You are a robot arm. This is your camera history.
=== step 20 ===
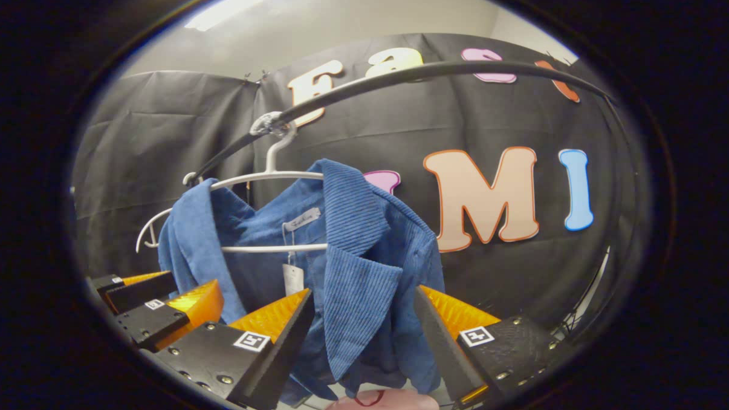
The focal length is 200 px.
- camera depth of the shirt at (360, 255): 7 inches
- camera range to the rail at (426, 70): 5 inches
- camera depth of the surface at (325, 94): 7 inches
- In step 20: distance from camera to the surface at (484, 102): 17 inches
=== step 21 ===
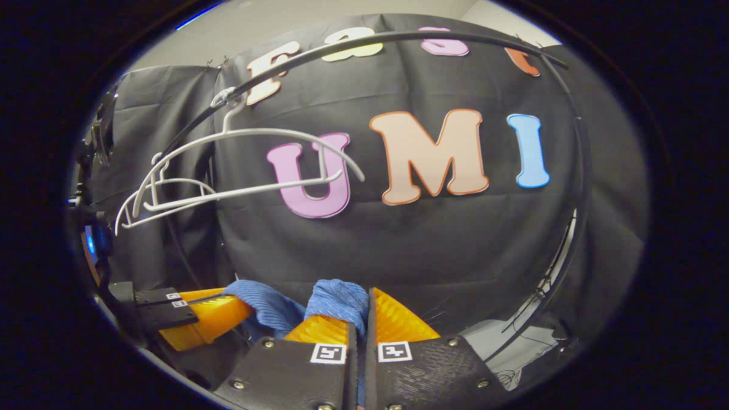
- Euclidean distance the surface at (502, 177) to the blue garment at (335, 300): 25 inches
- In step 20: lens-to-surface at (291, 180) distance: 26 inches
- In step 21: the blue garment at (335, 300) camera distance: 4 inches
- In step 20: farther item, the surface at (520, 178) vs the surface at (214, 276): The surface at (520, 178)
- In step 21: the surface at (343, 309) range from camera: 4 inches
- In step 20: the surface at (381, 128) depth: 21 inches
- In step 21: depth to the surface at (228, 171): 25 inches
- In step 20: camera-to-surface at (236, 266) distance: 8 inches
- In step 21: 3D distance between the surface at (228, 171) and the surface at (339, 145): 19 inches
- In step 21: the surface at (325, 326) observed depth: 3 inches
